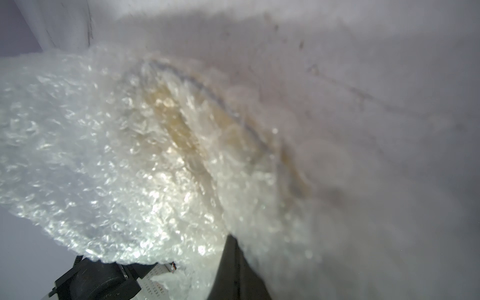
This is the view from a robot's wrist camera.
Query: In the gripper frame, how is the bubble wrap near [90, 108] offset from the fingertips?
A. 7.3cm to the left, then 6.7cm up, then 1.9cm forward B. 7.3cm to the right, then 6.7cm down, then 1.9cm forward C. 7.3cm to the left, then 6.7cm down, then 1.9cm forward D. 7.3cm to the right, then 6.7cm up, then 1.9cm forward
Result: A
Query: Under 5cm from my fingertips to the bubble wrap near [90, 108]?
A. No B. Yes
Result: A
